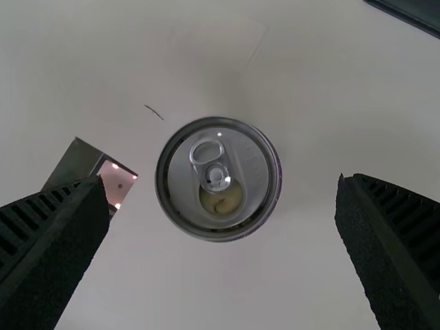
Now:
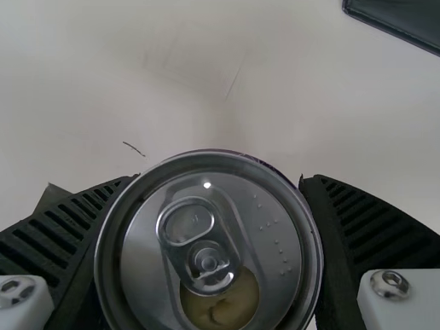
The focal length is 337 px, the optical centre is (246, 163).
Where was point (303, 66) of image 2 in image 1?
[318, 47]
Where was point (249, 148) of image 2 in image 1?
[260, 120]
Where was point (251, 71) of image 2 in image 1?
[269, 48]
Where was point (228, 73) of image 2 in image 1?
[247, 49]
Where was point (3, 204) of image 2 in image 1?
[34, 152]
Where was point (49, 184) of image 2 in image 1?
[76, 138]
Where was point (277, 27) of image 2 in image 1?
[297, 10]
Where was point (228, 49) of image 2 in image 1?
[249, 27]
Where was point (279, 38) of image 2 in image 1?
[298, 20]
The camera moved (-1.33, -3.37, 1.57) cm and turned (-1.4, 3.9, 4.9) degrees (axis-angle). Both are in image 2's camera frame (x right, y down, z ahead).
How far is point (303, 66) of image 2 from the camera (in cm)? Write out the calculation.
Same point in image 1: (318, 47)
Lens distortion: small
With the camera's turn undone = (318, 47) rotated by (1.4, -3.9, -4.9) degrees = (284, 34)
Shift in y = 34 − 66 = -32 px
Pixels from centre = 34 − 163 = -129 px
Depth = (focal length × move down − pixels from centre × move ahead) ÷ shift = (337 × (-3.37) − (-129) × 1.57) ÷ (-32) = (-1135.69 − (-202.53)) ÷ (-32) = -933.16 ÷ (-32) = 29.2 cm
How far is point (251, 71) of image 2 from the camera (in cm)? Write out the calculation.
Same point in image 1: (269, 48)
Lens distortion: small
With the camera's turn undone = (269, 48) rotated by (1.4, -3.9, -4.9) degrees = (236, 38)
Shift in y = 38 − 71 = -33 px
Pixels from centre = 38 − 163 = -125 px
Depth = (focal length × move down − pixels from centre × move ahead) ÷ shift = (337 × (-3.37) − (-125) × 1.57) ÷ (-33) = (-1135.69 − (-196.25)) ÷ (-33) = -939.44 ÷ (-33) = 28.5 cm
